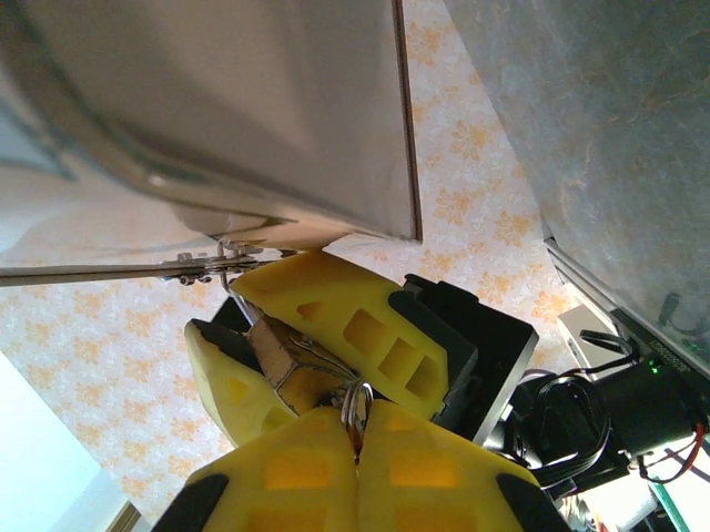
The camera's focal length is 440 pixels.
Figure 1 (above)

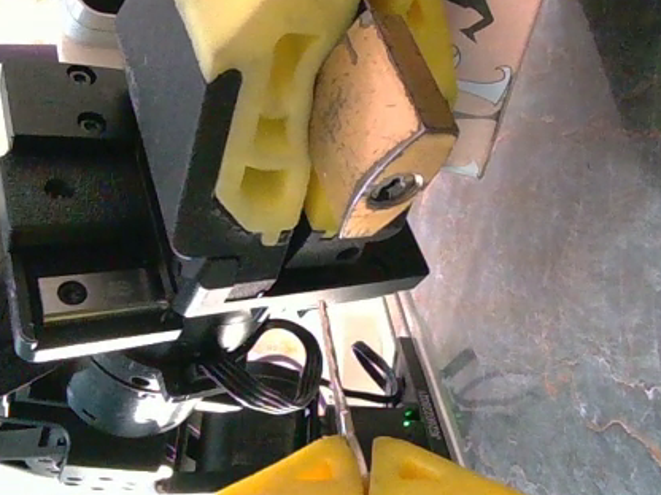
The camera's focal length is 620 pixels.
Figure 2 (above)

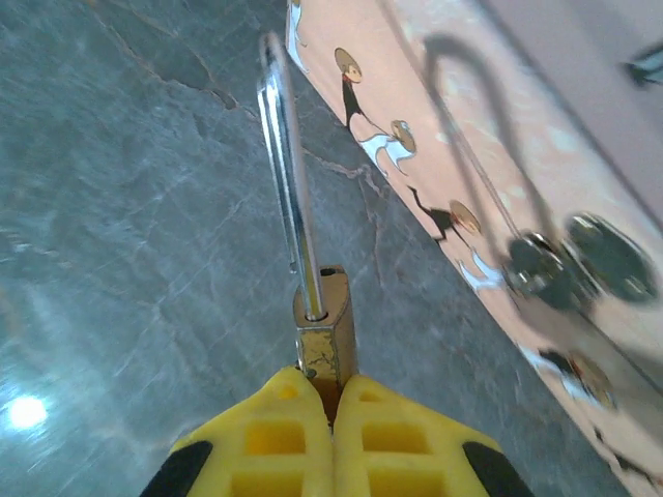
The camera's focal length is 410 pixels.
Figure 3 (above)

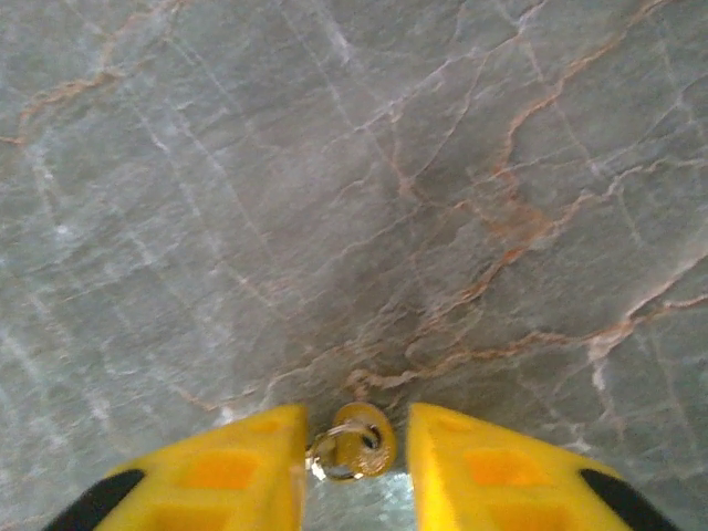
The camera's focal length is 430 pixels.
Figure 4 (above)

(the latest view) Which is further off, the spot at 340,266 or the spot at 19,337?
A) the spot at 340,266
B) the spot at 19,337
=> B
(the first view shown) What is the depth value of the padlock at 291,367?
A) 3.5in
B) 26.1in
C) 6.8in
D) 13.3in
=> A
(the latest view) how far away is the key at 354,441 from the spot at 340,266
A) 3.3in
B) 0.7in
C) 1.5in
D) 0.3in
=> C
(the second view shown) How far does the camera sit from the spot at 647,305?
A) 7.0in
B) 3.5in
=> A
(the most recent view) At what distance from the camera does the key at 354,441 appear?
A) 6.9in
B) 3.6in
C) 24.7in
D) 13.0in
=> B
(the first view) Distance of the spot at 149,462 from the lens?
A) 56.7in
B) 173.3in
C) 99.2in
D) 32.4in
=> D
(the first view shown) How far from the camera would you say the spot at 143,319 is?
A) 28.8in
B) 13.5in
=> A
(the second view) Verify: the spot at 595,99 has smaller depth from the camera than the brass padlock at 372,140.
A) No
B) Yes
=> A
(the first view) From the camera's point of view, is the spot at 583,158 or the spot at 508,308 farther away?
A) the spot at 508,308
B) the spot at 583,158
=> A
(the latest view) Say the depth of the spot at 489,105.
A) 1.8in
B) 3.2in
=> B
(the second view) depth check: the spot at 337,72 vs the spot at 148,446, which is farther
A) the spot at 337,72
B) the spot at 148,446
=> B
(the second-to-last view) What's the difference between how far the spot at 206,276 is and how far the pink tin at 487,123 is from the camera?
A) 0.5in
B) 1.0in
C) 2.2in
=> C
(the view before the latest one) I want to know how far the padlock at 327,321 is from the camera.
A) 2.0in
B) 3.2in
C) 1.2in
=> B
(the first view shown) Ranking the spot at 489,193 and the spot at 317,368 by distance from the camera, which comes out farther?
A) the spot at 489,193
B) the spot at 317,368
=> A
